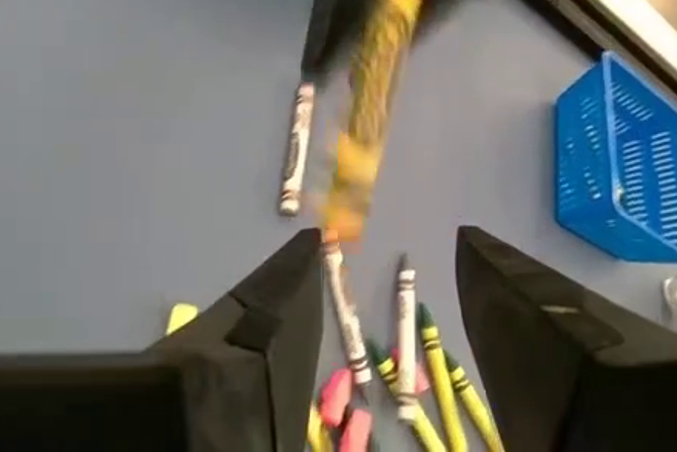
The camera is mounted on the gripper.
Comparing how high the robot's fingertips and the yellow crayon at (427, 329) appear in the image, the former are higher.
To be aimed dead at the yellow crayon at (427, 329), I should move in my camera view down.
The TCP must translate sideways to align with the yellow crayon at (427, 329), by 3.9 centimeters to the right.
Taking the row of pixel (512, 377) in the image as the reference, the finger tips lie above it.
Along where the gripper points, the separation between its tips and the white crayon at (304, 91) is 19.0 centimeters.
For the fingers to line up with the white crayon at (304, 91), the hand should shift 3.0 centimeters to the left.
